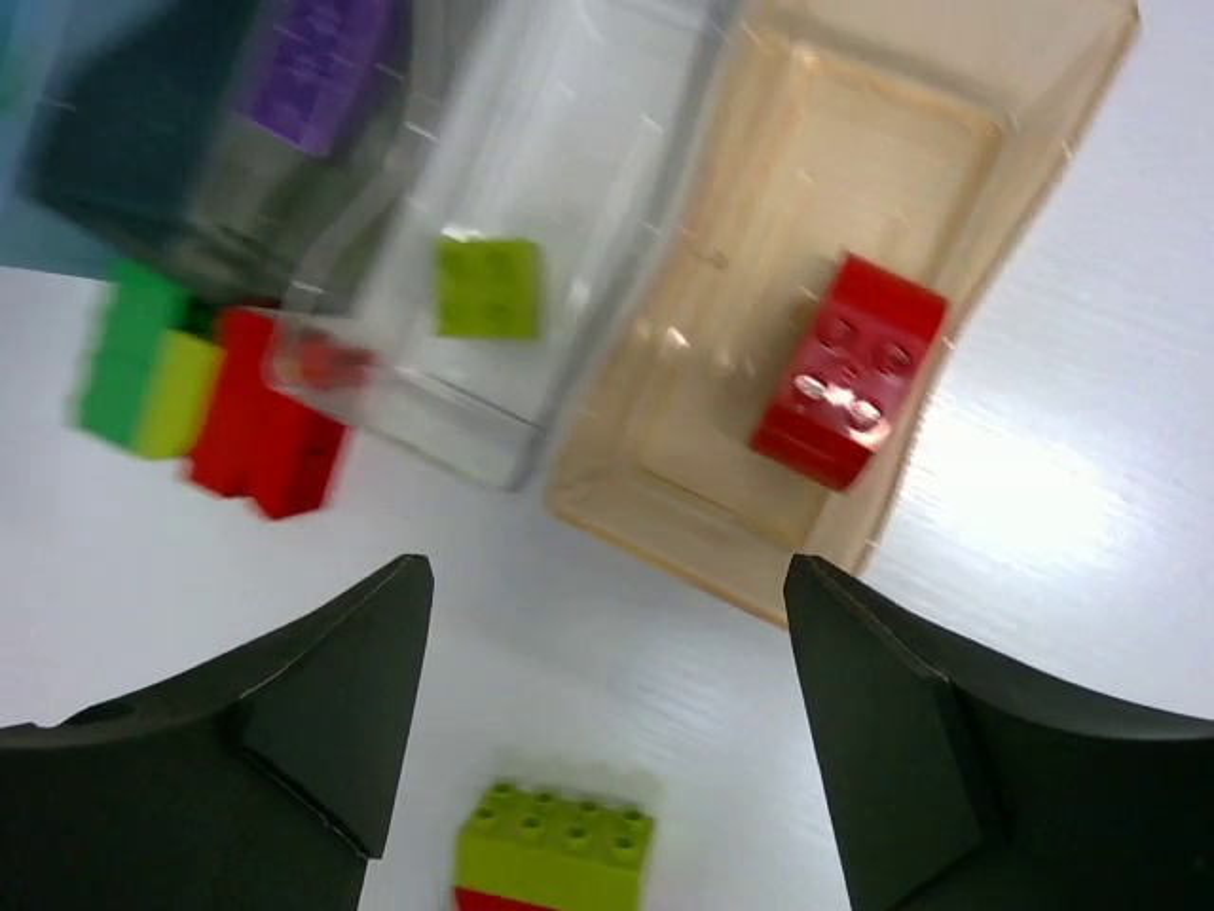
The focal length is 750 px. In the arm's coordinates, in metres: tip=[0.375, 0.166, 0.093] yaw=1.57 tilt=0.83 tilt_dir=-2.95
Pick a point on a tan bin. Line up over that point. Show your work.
Tan bin: at (759, 494)
Spot straight below the gripper: (651, 536)
Error right in the picture ≈ 0.028 m
Error up in the picture ≈ 0.007 m
Picture right, in the arm's axes = (cos(yaw), sin(yaw)) = (cos(1.57), sin(1.57)) = (0.001, 1.000)
Picture up, in the arm's axes = (-sin(yaw), cos(yaw)) = (-1.000, 0.001)
Move = error right × picture right + error up × picture up = 0.028 × (0.001, 1.000) + 0.007 × (-1.000, 0.001) = (-0.007, 0.028) m
Target = tip + move = (0.375, 0.166) + (-0.007, 0.028) = (0.368, 0.194) m
Length of the move = √((-0.007)² + 0.028²) = 0.029 m
Already lined up (within 0.02 m)? 0.029 ≥ 0.02, so no
